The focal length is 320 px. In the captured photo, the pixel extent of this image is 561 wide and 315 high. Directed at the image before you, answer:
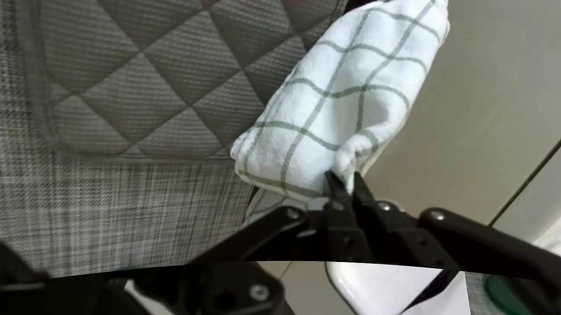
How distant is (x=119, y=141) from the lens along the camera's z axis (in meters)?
0.248

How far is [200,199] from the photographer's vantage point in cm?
32.6

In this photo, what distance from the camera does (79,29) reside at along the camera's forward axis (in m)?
0.198

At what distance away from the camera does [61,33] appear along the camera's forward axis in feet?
0.642

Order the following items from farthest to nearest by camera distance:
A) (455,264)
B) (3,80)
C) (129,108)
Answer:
(129,108) > (3,80) > (455,264)

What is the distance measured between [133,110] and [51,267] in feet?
0.578

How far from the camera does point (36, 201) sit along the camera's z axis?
0.253 metres

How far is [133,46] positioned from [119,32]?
0.45 inches

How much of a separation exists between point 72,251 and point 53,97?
0.155 metres

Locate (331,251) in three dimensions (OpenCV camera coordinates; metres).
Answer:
(0.014, 0.027, 0.093)

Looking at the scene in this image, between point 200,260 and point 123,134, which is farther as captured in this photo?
point 123,134

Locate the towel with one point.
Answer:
(342,87)

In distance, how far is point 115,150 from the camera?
0.253 metres

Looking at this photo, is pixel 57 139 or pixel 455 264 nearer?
pixel 455 264

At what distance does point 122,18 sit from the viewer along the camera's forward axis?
0.206 metres

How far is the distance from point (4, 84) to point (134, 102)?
74 mm

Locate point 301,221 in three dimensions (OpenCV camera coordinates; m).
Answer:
(0.007, 0.023, 0.117)

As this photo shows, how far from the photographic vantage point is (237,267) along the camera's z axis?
0.092 meters
